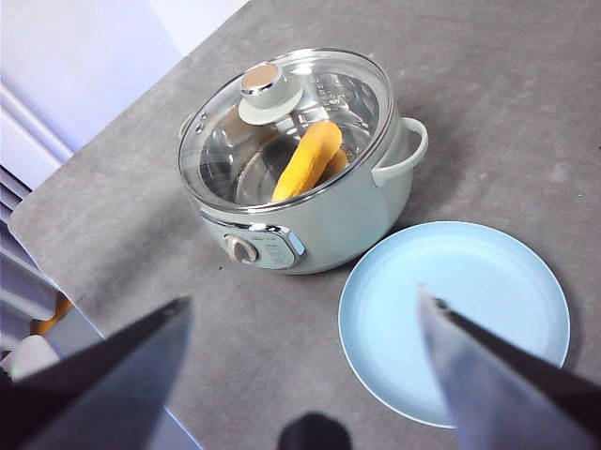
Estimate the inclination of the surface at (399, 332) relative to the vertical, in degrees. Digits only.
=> 89
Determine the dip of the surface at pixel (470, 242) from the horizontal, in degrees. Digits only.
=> 31
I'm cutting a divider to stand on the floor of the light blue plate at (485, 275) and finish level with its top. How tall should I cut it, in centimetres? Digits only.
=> 2
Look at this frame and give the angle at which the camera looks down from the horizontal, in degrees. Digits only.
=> 49
